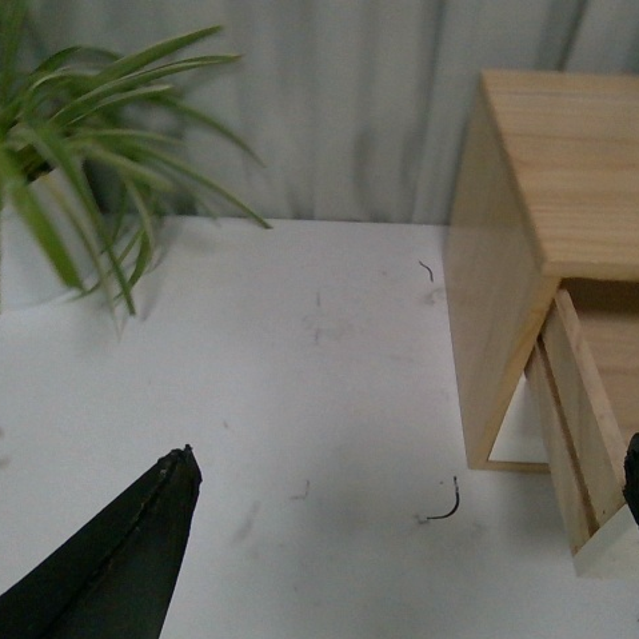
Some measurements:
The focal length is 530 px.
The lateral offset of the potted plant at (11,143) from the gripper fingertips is 0.265 m left.
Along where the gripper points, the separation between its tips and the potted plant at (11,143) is 0.341 m.
